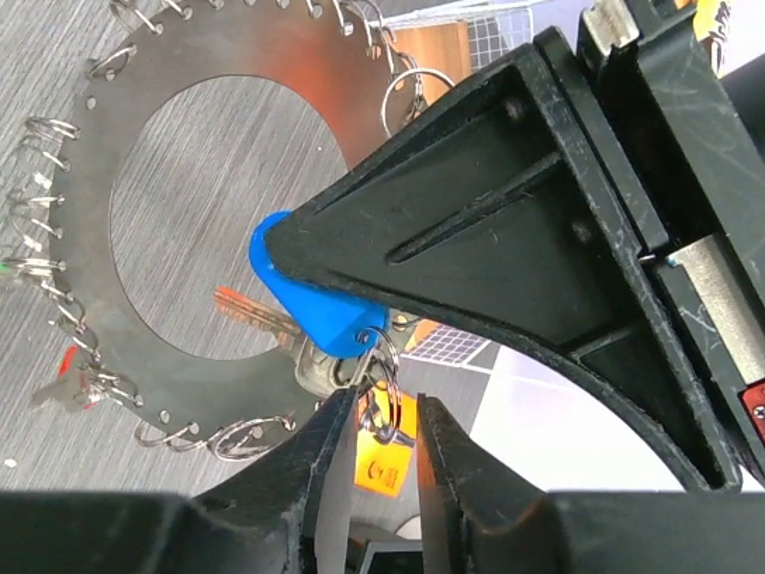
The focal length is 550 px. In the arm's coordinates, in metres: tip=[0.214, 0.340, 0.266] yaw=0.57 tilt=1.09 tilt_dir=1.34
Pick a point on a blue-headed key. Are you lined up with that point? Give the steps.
Blue-headed key: at (338, 320)
Where the gripper would land if lowered vertically: (384, 403)
Offset right in the image ≈ -0.003 m
Offset up in the image ≈ 0.021 m
Image right, in the arm's axes = (cos(yaw), sin(yaw)) = (cos(0.57), sin(0.57)) = (0.842, 0.540)
Image up, in the arm's axes = (-sin(yaw), cos(yaw)) = (-0.540, 0.842)
Move = offset right · image right + offset up · image up = -0.003 · (0.842, 0.540) + 0.021 · (-0.540, 0.842) = (-0.014, 0.016) m
Target = tip + move = (0.214, 0.340) + (-0.014, 0.016) = (0.200, 0.356) m
Length of the move = √((-0.014)² + 0.016²) = 0.021 m
Lined up (within 0.02 m)? 0.021 ≥ 0.02, so no
